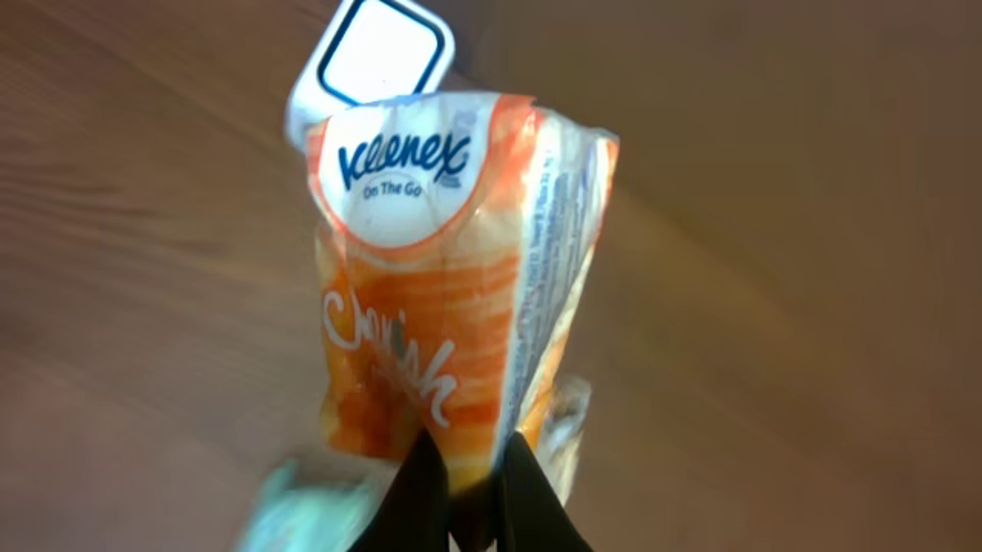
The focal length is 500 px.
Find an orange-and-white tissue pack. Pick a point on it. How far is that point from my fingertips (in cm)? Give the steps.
Where the fingertips would meet: pixel (485, 456), depth: about 9.5 cm
Orange-and-white tissue pack: pixel (462, 177), depth: about 7.6 cm
Forward = object depth - fingertip depth = 7.6 - 9.5 = -1.9 cm
Right of the fingertips: about -0.3 cm
Down from the fingertips: about -5.0 cm
Straight-line distance = sqrt(forward^2 + right^2 + down^2) = sqrt((-1.9)^2 + (-0.3)^2 + (-5.0)^2) = 5.4 cm
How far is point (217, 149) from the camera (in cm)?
38.3
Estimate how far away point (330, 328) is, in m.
0.098
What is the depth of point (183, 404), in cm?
33.3
